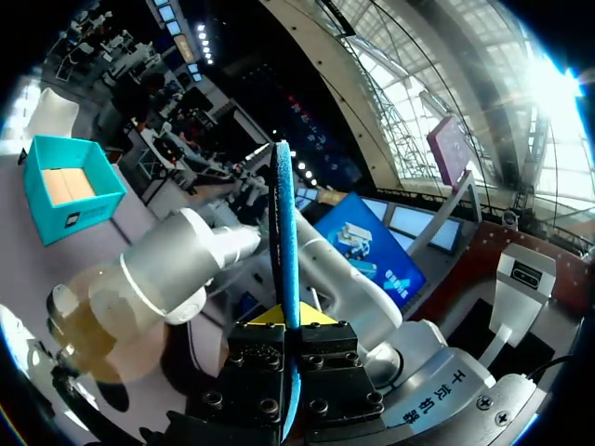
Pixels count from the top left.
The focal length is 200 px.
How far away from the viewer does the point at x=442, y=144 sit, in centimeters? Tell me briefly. The camera is separated from the point at x=442, y=144 by 141.5 centimeters.
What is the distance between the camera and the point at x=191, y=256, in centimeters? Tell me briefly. In camera coordinates, the point at x=191, y=256 has a depth of 19.0 centimeters.
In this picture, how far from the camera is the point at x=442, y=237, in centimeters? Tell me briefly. From the lens, the point at x=442, y=237 is about 225.3 centimeters away.
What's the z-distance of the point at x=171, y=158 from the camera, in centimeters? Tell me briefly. The point at x=171, y=158 appears at a camera distance of 167.9 centimeters.
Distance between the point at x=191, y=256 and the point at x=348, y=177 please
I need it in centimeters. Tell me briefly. As the crow flies, the point at x=191, y=256 to the point at x=348, y=177 is 571.2 centimeters.
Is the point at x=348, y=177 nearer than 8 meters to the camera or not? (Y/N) Y
